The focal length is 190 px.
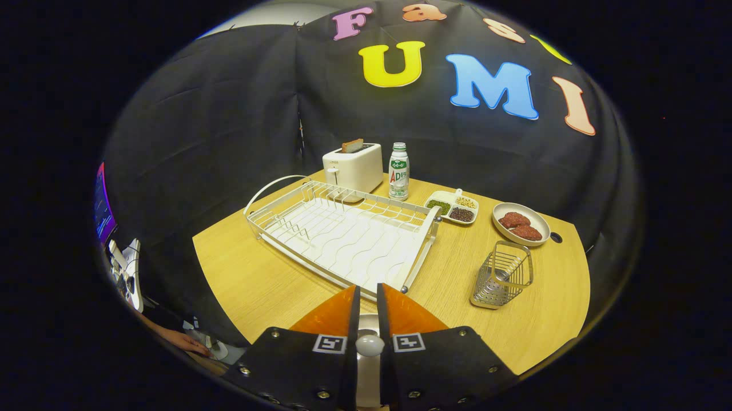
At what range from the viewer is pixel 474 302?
0.804ft

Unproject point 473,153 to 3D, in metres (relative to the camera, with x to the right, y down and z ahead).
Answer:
(0.392, -0.263, 0.608)

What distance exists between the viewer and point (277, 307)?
0.851 feet

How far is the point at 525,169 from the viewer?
51.3cm

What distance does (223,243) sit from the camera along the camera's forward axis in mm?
411

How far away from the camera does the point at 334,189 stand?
0.52 meters

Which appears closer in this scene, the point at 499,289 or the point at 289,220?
the point at 499,289

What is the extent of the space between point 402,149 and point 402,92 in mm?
375

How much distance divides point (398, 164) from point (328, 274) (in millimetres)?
382

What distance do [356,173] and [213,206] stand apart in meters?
0.75

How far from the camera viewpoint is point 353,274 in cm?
32.2

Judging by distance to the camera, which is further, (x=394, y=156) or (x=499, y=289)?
(x=394, y=156)

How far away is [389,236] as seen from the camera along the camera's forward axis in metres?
0.42

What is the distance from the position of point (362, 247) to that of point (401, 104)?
2.148 ft

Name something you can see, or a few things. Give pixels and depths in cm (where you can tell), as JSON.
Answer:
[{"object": "white toaster", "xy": [353, 166], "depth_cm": 49.6}, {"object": "thin white plate", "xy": [368, 325]}, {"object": "small wire basket", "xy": [503, 277]}, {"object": "wooden table", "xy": [251, 279], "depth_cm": 30.9}, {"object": "white wire dish rack", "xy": [343, 234]}, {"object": "drink bottle", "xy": [399, 171], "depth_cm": 52.0}]

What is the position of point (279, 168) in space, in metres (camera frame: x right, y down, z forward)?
(-0.501, -0.278, 0.916)

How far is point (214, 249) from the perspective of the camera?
1.269ft

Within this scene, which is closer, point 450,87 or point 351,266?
point 351,266
